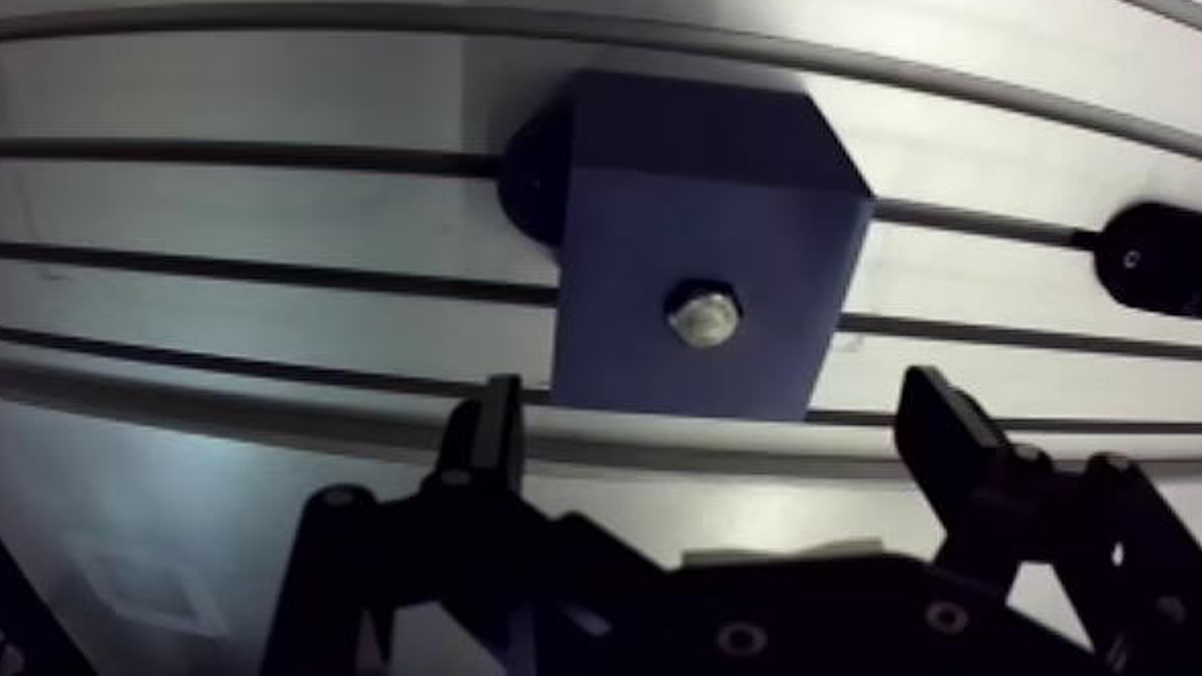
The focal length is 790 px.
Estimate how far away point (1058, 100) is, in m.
0.235
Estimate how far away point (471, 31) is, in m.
0.227
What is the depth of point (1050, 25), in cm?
21.2
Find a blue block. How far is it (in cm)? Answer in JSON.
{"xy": [705, 267], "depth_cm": 19.0}
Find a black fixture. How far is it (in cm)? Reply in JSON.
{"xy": [1184, 261], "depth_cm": 24.2}
